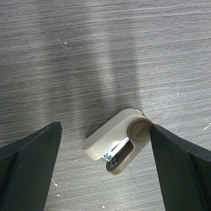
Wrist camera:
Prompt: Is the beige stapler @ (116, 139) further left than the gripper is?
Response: no

